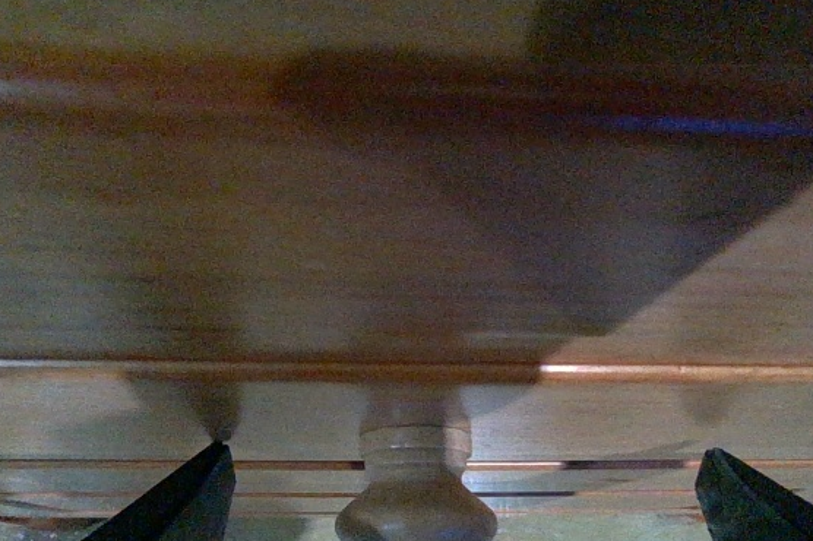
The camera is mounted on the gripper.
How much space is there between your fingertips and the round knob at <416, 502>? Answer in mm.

around 12 millimetres

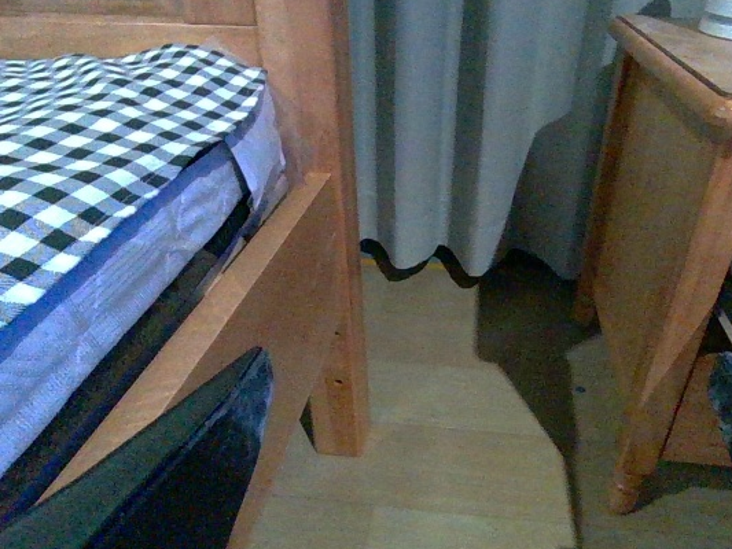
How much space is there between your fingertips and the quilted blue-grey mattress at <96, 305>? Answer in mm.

around 209 millimetres

